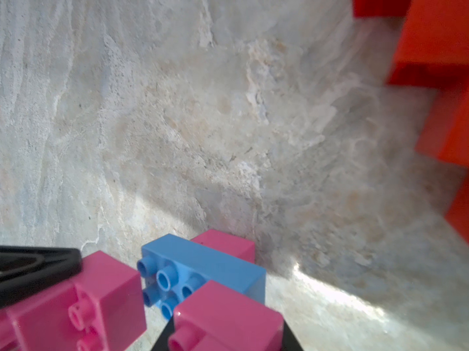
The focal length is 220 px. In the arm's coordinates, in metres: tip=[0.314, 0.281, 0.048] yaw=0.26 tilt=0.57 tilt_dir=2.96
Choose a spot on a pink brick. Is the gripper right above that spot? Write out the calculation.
Pink brick: at (76, 314)
Going straight down, the gripper lands at: (264, 280)
Error right in the picture ≈ -0.045 m
Error up in the picture ≈ 0.012 m (measured in the arm's xy plane; from this camera angle, the point appears below the landing spot)
Picture right, in the arm's axes = (cos(yaw), sin(yaw)) = (cos(0.26), sin(0.26)) = (0.966, 0.257)
Picture up, in the arm's axes = (-sin(yaw), cos(yaw)) = (-0.257, 0.966)
Move = error right × picture right + error up × picture up = -0.045 × (0.966, 0.257) + 0.012 × (-0.257, 0.966) = (-0.047, 0.000) m
New position = tip + move = (0.314, 0.281) + (-0.047, 0.000) = (0.267, 0.281) m
Distance to move = √((-0.047)² + 0.000²) = 0.047 m
Lined up (within 0.02 m)? 0.047 ≥ 0.02, so no
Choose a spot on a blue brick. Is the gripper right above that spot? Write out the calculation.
Blue brick: at (213, 266)
Going straight down, the gripper lands at: (264, 280)
Error right in the picture ≈ -0.012 m
Error up in the picture ≈ 0.022 m
Picture right, in the arm's axes = (cos(yaw), sin(yaw)) = (cos(0.26), sin(0.26)) = (0.966, 0.257)
Picture up, in the arm's axes = (-sin(yaw), cos(yaw)) = (-0.257, 0.966)
Move = error right × picture right + error up × picture up = -0.012 × (0.966, 0.257) + 0.022 × (-0.257, 0.966) = (-0.017, 0.018) m
New position = tip + move = (0.314, 0.281) + (-0.017, 0.018) = (0.297, 0.299) m
Distance to move = √((-0.017)² + 0.018²) = 0.025 m
Lined up (within 0.02 m)? 0.025 ≥ 0.02, so no
